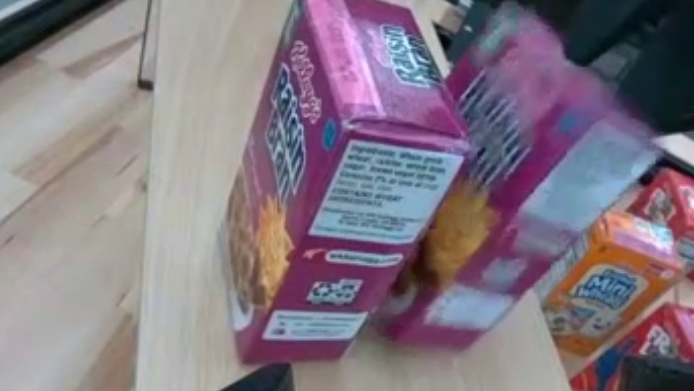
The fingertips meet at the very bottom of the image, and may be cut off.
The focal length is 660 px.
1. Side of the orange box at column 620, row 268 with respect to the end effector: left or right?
Right
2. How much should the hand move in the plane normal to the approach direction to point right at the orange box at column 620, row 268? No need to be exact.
Right 0.15 m and down 0.10 m
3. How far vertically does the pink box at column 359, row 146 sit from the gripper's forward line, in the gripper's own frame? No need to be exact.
Up 0.03 m
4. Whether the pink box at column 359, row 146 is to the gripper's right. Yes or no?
No
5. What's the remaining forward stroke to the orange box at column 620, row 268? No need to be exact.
Approximately 0.36 m
